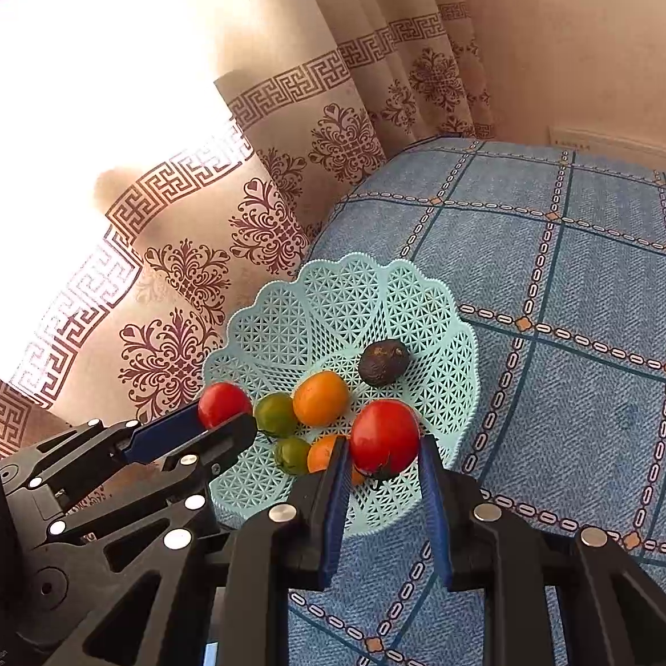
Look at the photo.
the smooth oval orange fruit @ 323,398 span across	4.4 cm
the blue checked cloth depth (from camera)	24.3 cm
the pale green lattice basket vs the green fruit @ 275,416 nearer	The green fruit
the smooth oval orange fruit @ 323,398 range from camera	24.7 cm
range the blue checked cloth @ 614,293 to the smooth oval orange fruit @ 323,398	24.9 cm
